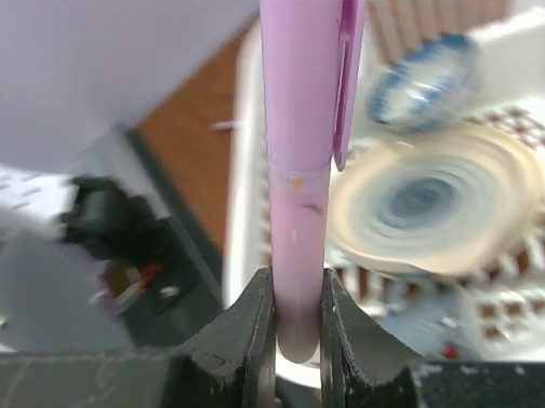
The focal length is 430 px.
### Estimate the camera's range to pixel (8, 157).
72.8 cm

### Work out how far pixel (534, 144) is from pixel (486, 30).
12.6 cm

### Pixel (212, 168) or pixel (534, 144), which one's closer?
Pixel (534, 144)

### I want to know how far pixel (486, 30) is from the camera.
39.5 cm

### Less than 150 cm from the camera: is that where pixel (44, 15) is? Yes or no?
Yes

